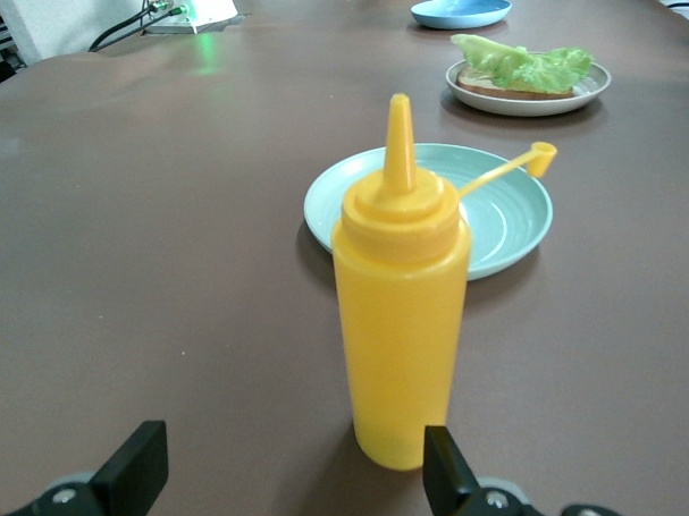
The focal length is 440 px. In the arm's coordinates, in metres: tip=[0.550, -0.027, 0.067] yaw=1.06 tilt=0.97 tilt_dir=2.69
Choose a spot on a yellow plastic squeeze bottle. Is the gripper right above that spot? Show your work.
Yellow plastic squeeze bottle: pixel (402, 240)
Going straight down, the gripper lands at: (320, 507)
Gap right in the picture ≈ 0.039 m
Gap up in the picture ≈ 0.018 m
Picture right, in the arm's axes = (cos(yaw), sin(yaw)) = (cos(1.06), sin(1.06)) = (0.489, 0.872)
Picture up, in the arm's axes = (-sin(yaw), cos(yaw)) = (-0.872, 0.489)
Move = gap right × picture right + gap up × picture up = 0.039 × (0.489, 0.872) + 0.018 × (-0.872, 0.489) = (0.003, 0.043) m
Target = tip + move = (0.550, -0.027) + (0.003, 0.043) = (0.553, 0.016) m
Distance to move = √(0.003² + 0.043²) = 0.043 m
Lined up (within 0.02 m)? 0.043 ≥ 0.02, so no
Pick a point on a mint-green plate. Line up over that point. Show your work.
Mint-green plate: pixel (509, 212)
Going straight down, the gripper lands at: (320, 507)
Gap right in the picture ≈ 0.158 m
Gap up in the picture ≈ 0.219 m
Picture right, in the arm's axes = (cos(yaw), sin(yaw)) = (cos(1.06), sin(1.06)) = (0.489, 0.872)
Picture up, in the arm's axes = (-sin(yaw), cos(yaw)) = (-0.872, 0.489)
Move = gap right × picture right + gap up × picture up = 0.158 × (0.489, 0.872) + 0.219 × (-0.872, 0.489) = (-0.114, 0.245) m
Target = tip + move = (0.550, -0.027) + (-0.114, 0.245) = (0.436, 0.218) m
Distance to move = √((-0.114)² + 0.245²) = 0.270 m
Lined up to begin with (within 0.02 m)? 0.270 ≥ 0.02, so no
